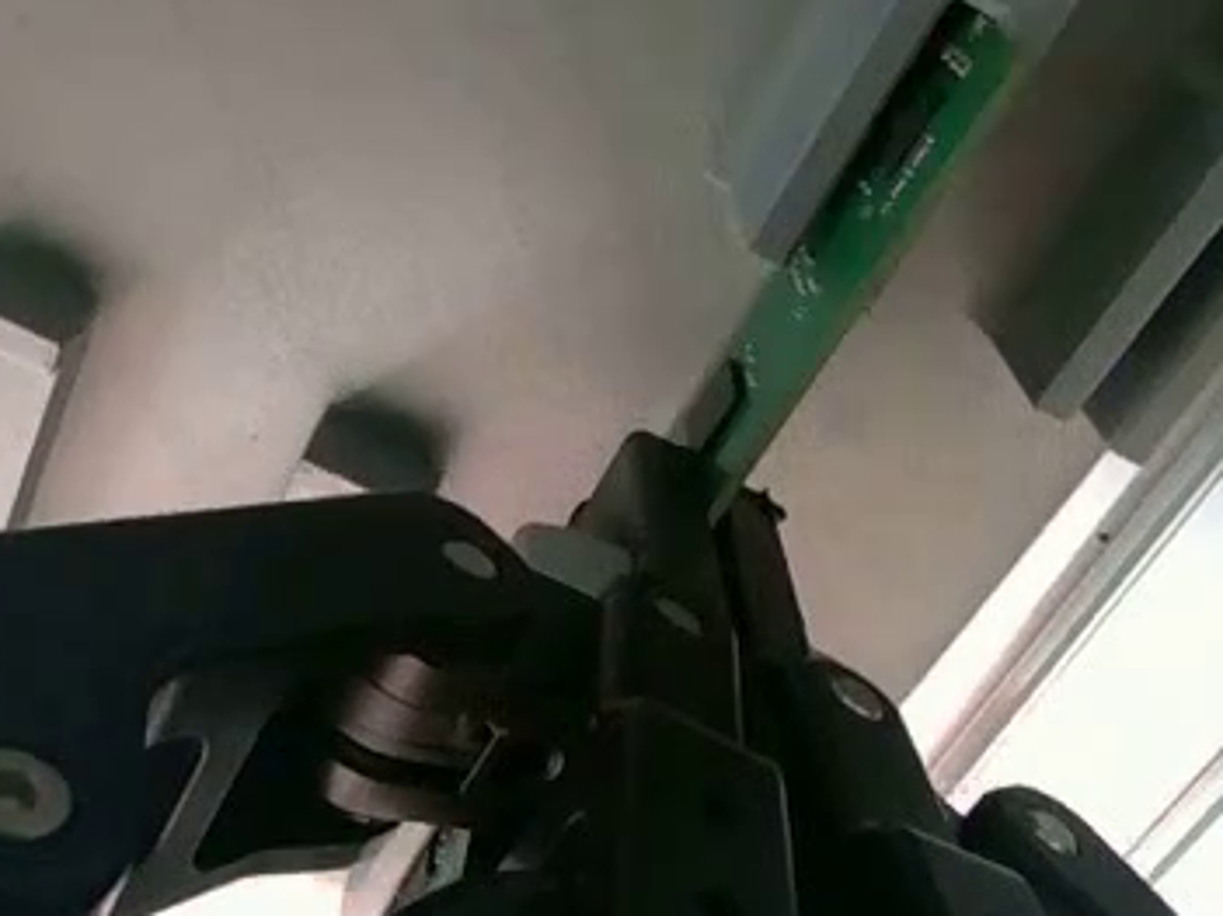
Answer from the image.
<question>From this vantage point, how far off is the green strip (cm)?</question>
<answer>14.4</answer>
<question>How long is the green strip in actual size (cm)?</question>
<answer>5.3</answer>
